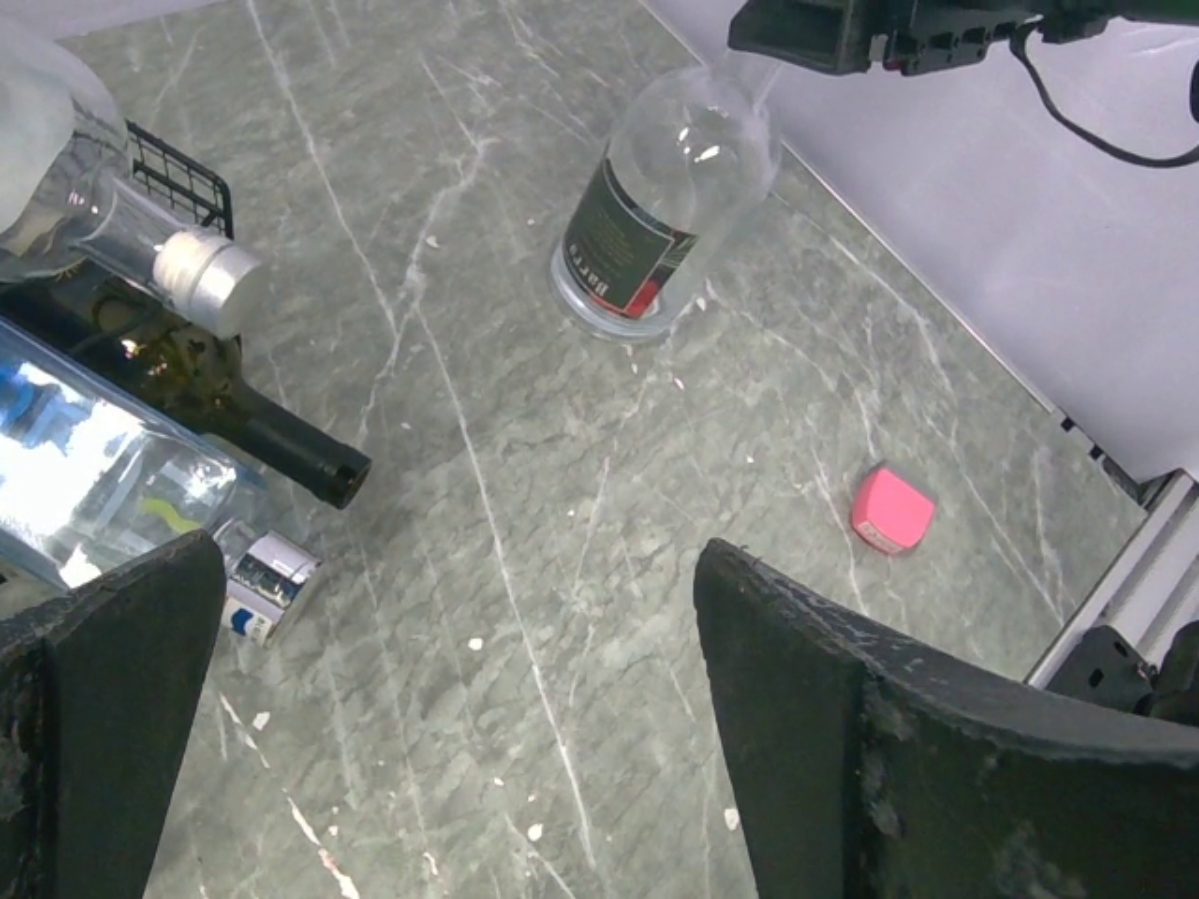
<question>If the bottle at pixel (x=686, y=169) stays put and the small pink block at pixel (x=890, y=519) is nudged sideways toward it, is the small pink block at pixel (x=890, y=519) nudged left or right?</question>
<answer>Left.</answer>
<question>Rotate the picture so its left edge becomes the top. Is the small pink block at pixel (x=890, y=519) now below or above the bottle at pixel (x=686, y=169)?</question>
<answer>Below.</answer>
